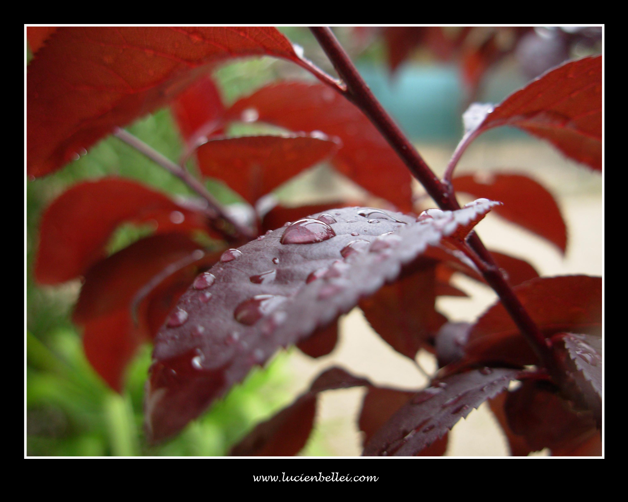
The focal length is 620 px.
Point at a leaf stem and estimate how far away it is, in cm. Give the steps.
Location: (430, 184)
Edges: (317, 26), (558, 372)
Apparent size = √((558 − 317)² + (372 − 26)²) = 422 px
True size ≈ 6.2 cm
Distance = focal length × true size ÷ apparent size = 620 × 6.2 ÷ 422 = 9.1 cm
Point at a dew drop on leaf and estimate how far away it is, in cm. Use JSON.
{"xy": [307, 232], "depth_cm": 7.4}
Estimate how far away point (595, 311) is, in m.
0.10
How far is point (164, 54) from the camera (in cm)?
9.0
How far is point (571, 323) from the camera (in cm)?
10.0
